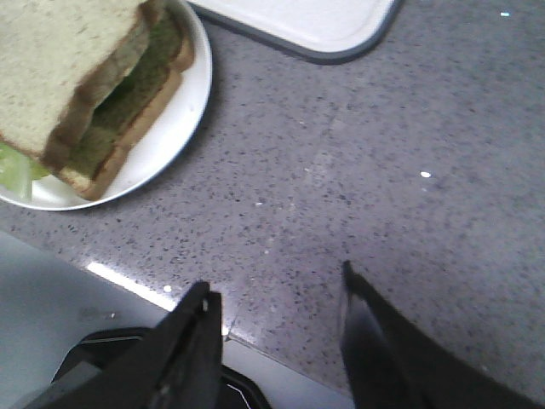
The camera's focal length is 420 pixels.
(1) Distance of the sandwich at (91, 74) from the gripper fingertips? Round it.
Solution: approx. 18 cm
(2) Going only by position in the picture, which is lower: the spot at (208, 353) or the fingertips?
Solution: the spot at (208, 353)
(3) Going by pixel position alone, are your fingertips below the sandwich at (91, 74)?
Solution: yes
